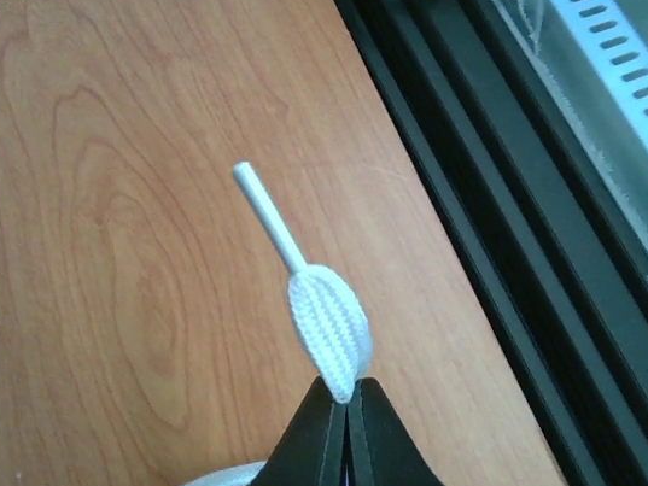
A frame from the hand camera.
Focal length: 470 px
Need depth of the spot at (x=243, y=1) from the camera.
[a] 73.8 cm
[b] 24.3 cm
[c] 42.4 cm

[b]

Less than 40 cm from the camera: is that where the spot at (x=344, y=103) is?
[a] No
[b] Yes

[b]

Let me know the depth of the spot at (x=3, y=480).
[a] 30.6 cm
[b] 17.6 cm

[b]

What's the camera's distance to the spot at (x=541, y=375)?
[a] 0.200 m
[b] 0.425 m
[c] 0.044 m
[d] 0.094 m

[a]

